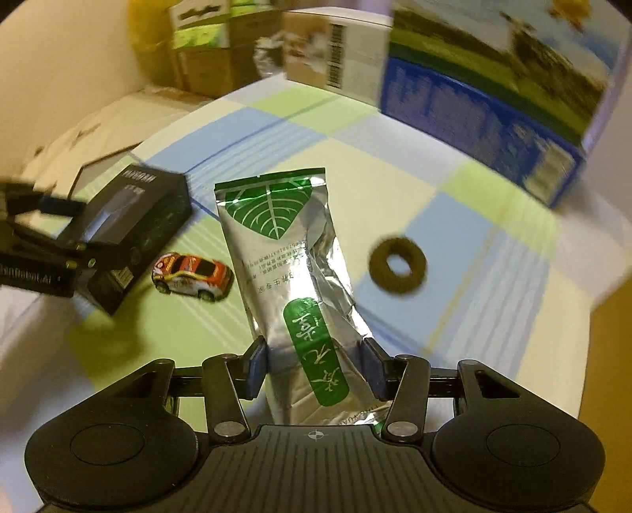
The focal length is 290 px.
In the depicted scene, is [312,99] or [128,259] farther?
[312,99]

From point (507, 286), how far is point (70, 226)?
1.223 ft

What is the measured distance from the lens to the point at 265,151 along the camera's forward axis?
0.304 m

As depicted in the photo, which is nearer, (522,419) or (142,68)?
(522,419)

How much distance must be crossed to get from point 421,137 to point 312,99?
0.169 metres

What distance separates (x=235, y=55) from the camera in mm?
809

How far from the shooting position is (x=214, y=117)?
35.2 centimetres

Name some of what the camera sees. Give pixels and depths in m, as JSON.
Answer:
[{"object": "toy car", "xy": [192, 276], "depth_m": 0.193}, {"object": "foil tea pouch", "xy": [292, 268], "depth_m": 0.133}]

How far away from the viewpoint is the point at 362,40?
30.5cm

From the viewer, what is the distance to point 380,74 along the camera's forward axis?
330mm

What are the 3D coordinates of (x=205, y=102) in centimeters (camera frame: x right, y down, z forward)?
(-42.1, -65.9, 94.8)

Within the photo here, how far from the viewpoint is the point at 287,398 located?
0.116 meters

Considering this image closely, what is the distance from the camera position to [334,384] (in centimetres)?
11.6

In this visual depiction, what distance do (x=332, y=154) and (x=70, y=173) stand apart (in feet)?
3.378

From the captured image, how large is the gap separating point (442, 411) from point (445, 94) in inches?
13.28

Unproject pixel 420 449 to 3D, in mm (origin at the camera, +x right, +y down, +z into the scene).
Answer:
(22, 37, 51)

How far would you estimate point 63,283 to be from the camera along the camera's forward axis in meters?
0.114

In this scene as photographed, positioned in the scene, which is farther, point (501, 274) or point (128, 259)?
point (501, 274)
